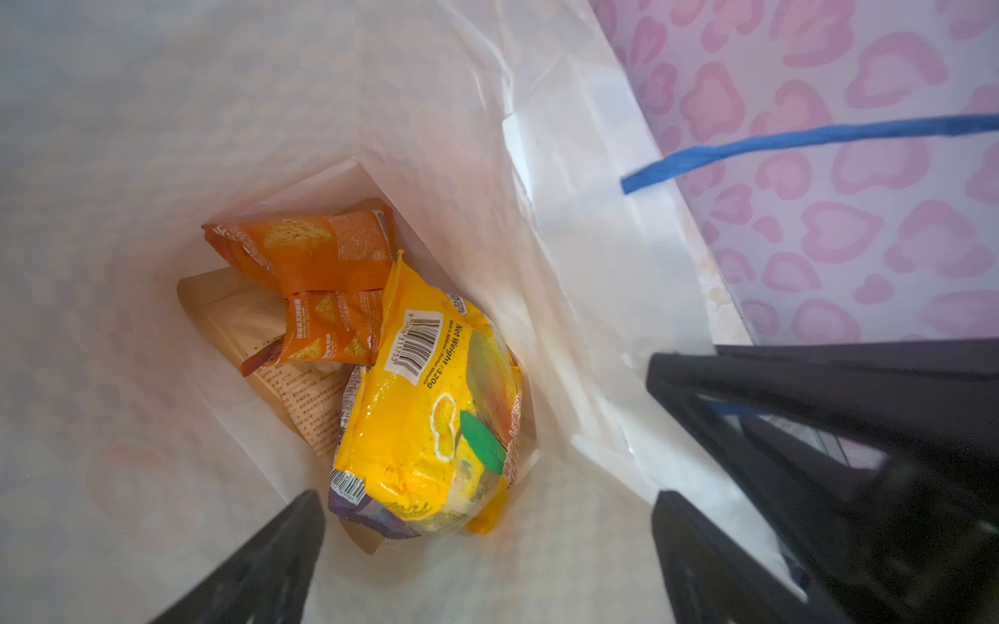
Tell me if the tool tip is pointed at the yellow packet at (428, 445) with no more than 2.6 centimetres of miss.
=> no
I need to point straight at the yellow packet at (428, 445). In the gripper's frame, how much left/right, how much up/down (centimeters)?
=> 3.0 left / 5.7 down
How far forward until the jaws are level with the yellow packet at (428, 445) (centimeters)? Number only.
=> 7.7
